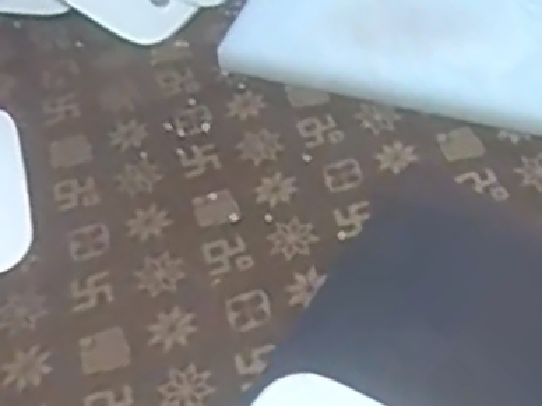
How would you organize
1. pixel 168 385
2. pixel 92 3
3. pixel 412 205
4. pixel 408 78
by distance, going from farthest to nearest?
pixel 92 3 → pixel 408 78 → pixel 412 205 → pixel 168 385

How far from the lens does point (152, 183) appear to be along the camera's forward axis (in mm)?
511

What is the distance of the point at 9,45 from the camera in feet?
1.932

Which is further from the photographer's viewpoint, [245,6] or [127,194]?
[245,6]

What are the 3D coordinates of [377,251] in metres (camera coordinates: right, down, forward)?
(0.052, 0.024, 0.465)

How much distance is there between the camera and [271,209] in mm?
490

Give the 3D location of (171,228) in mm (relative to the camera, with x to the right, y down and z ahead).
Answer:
(-51, 13, 492)

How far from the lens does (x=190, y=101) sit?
0.545 m

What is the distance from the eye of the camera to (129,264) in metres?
0.480

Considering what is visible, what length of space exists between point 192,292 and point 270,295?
3.9 centimetres

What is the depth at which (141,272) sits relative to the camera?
476 millimetres

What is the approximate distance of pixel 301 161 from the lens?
1.673 feet

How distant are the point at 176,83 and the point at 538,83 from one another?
0.206 meters

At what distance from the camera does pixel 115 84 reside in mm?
558

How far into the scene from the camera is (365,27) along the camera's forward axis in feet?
1.793

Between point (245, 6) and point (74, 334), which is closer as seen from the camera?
point (74, 334)

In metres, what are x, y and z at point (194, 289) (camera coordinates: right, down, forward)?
(-0.037, 0.042, 0.468)

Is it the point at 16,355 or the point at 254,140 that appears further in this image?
the point at 254,140

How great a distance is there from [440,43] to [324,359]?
0.672ft

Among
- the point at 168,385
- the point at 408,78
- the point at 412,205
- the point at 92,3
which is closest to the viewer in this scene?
the point at 168,385

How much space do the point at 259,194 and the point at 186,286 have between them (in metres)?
0.063

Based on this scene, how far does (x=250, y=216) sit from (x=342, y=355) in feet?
0.305

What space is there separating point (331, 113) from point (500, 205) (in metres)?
0.109
